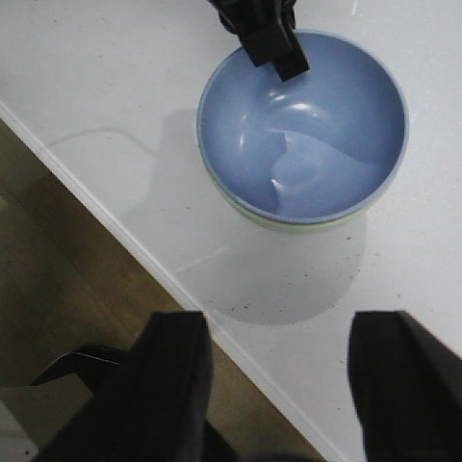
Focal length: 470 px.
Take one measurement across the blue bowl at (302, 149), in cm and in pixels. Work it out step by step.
Actual span: about 13.4 cm
Opposite edges: (203, 159), (401, 101)
Span in the image = sqrt((401 - 203)^2 + (159 - 101)^2) = 206 px
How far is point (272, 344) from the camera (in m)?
0.322
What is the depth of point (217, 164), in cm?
31.4
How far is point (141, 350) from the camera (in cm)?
9.2
